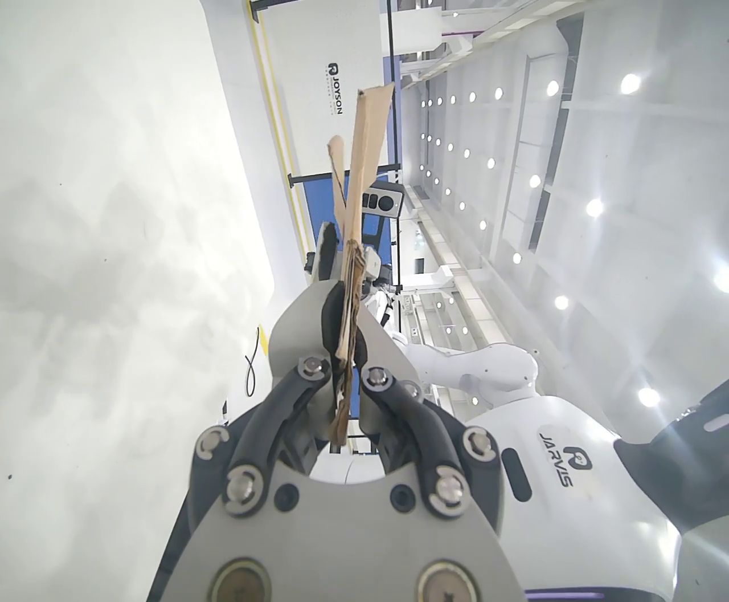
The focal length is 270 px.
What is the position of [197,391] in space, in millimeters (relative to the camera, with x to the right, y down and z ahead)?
(-223, 126, 395)

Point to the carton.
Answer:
[360,170]

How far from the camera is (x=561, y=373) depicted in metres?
4.029

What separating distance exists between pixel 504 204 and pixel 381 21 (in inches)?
157.29

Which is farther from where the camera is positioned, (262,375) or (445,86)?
(445,86)

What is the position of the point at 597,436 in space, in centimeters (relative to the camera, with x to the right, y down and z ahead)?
(35.5, 18.6, 36.4)

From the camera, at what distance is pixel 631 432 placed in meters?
3.071

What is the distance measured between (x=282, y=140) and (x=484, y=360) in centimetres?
290.5

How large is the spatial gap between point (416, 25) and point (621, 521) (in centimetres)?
528.7

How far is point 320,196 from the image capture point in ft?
9.738

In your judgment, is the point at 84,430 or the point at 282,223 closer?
the point at 84,430

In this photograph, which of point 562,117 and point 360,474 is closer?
point 360,474

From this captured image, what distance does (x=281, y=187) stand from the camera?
2.711 m

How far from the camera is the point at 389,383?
86 mm

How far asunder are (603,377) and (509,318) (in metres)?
1.842

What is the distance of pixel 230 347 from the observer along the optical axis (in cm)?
49.9

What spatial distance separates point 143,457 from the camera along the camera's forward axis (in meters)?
0.289

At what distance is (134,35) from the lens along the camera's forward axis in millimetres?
286
